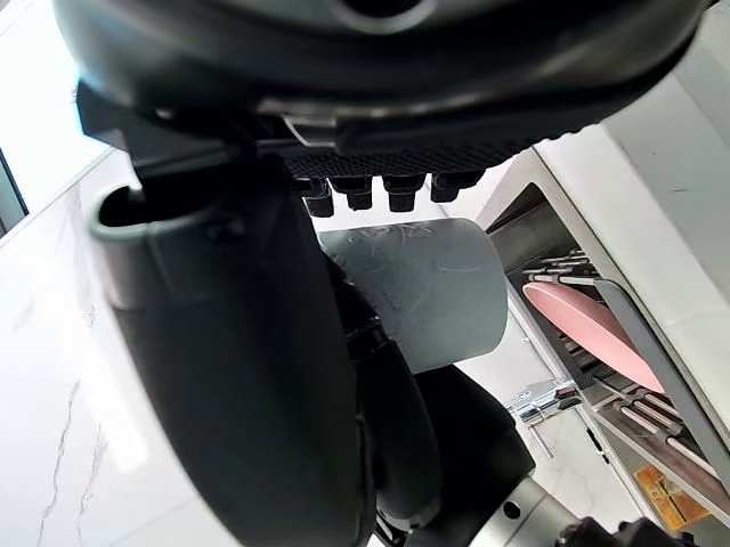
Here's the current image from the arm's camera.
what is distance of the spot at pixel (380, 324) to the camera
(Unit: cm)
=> The depth is 11.5 cm.
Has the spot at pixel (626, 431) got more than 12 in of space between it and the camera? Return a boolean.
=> true
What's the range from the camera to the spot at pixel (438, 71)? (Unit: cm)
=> Depth: 4.4 cm.
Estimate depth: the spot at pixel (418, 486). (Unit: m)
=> That's 0.118 m.
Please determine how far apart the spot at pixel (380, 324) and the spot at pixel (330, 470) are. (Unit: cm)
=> Around 5.5 cm.
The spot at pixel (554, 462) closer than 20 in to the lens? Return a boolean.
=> false
